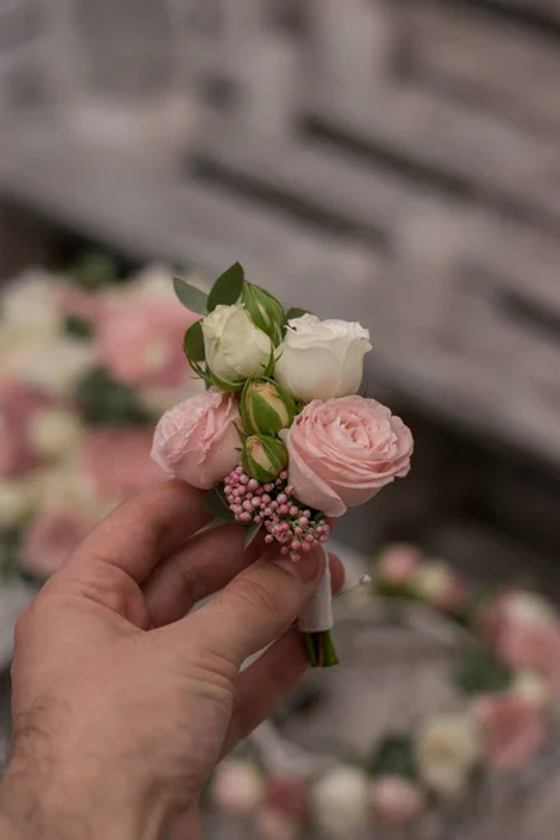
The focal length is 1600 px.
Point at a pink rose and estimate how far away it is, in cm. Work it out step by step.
Pixel: (345, 452)
Edges: (290, 476), (405, 426)
Size in the image = sqrt((405 - 290)**2 + (476 - 426)**2) = 125 px
Real size ~ 4.2 cm
Depth = focal length * real size / size in the image = 1600 * 4.2 / 125 = 53.8 cm
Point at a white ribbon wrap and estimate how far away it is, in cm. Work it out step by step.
Pixel: (319, 605)
Edges: (312, 632), (328, 555)
Size in the image = sqrt((328 - 312)**2 + (632 - 555)**2) = 79 px
Real size ~ 3.0 cm
Depth = focal length * real size / size in the image = 1600 * 3.0 / 79 = 60.8 cm
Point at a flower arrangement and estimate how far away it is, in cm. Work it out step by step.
Pixel: (280, 426)
Edges: (227, 269), (333, 664)
Size in the image = sqrt((333 - 227)**2 + (664 - 269)**2) = 409 px
Real size ~ 13.9 cm
Depth = focal length * real size / size in the image = 1600 * 13.9 / 409 = 54.4 cm
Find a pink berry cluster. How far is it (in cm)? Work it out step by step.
Pixel: (275, 513)
Edges: (226, 478), (318, 543)
Size in the image = sqrt((318 - 226)**2 + (543 - 478)**2) = 113 px
Real size ~ 3.9 cm
Depth = focal length * real size / size in the image = 1600 * 3.9 / 113 = 55.2 cm
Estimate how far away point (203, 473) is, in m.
0.554
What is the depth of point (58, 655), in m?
0.521
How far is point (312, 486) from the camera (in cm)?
53.8
